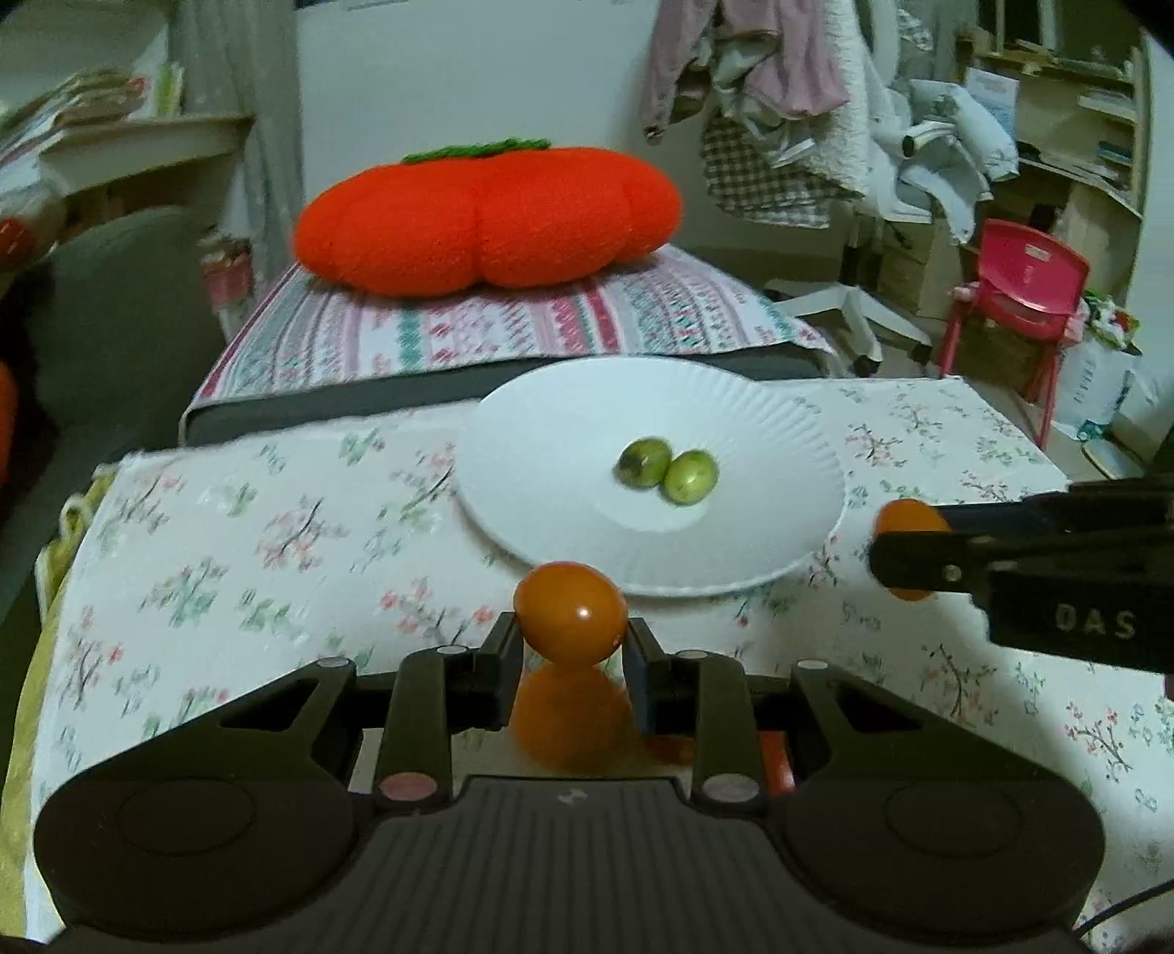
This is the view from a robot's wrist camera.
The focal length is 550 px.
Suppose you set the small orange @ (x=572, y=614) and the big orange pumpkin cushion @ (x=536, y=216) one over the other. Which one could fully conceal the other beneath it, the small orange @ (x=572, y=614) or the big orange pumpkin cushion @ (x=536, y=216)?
The big orange pumpkin cushion.
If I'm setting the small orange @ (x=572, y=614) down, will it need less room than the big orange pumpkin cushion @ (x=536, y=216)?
Yes.
